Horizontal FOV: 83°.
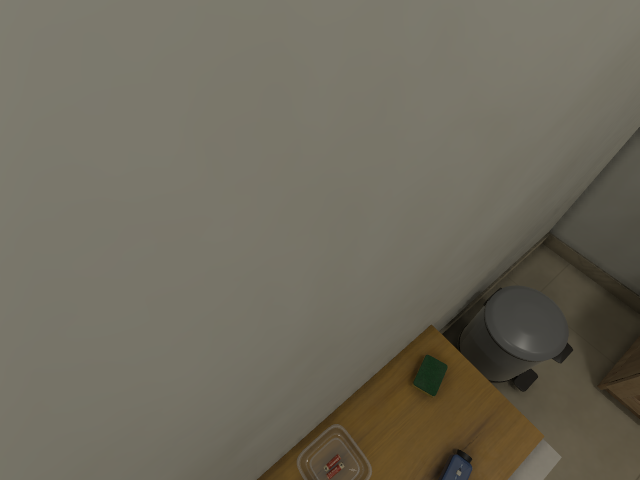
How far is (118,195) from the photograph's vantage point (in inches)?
5.37

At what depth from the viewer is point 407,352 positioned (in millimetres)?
1058

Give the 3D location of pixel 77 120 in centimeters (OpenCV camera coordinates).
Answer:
(-7.4, -3.6, 11.1)

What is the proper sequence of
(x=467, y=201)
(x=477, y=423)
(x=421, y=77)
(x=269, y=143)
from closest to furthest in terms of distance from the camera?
(x=269, y=143) → (x=421, y=77) → (x=467, y=201) → (x=477, y=423)

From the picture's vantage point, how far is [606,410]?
1.332m

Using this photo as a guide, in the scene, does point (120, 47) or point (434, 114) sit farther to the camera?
point (434, 114)

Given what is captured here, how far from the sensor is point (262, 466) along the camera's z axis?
834 mm

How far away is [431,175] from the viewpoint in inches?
12.56

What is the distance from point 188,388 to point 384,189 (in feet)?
0.726

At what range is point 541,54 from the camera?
297mm

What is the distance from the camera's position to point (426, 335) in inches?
42.53

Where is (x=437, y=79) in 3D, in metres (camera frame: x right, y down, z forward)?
(0.072, -0.098, 0.223)

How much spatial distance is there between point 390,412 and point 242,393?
716 millimetres

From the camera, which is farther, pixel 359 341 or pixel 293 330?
pixel 359 341

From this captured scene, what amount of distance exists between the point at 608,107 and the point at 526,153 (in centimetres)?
28.8

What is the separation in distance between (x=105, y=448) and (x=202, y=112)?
0.267 metres

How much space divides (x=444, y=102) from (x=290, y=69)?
14.1 centimetres

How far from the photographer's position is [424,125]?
0.251m

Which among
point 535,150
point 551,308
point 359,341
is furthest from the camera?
point 551,308

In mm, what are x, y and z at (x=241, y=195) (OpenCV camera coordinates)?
(-39, -22, 180)

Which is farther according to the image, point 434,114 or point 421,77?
point 434,114

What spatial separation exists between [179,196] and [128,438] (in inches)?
9.13

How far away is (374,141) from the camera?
22.4cm
